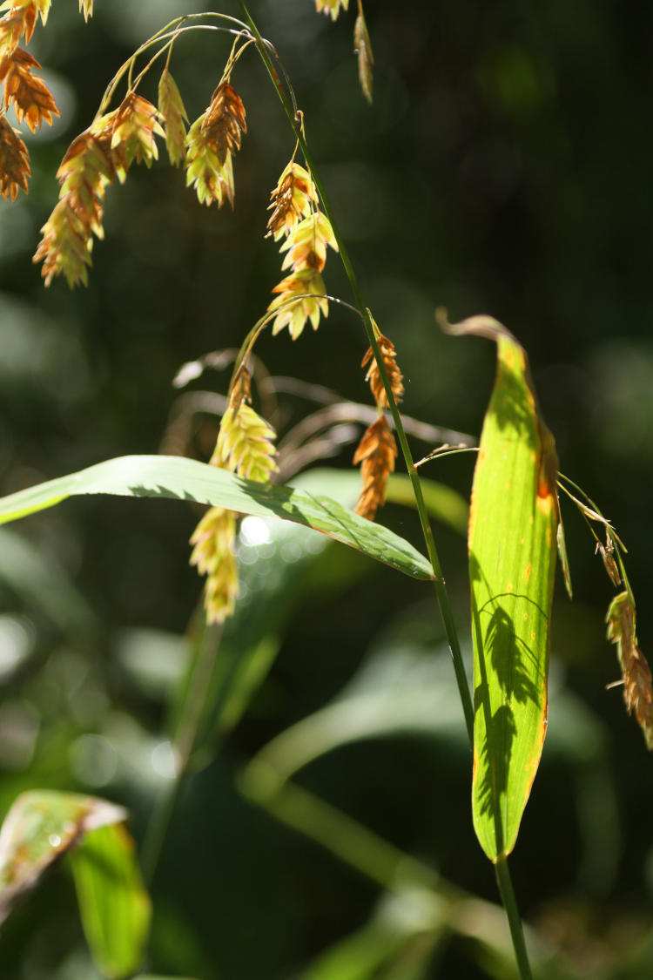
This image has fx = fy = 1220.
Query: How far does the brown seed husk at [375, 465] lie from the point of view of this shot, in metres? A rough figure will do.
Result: 0.29
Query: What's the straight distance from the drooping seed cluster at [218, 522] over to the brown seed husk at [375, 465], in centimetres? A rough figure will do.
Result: 5
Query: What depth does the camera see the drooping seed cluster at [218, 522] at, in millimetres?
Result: 311
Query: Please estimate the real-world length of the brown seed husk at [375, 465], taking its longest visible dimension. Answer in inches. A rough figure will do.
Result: 1
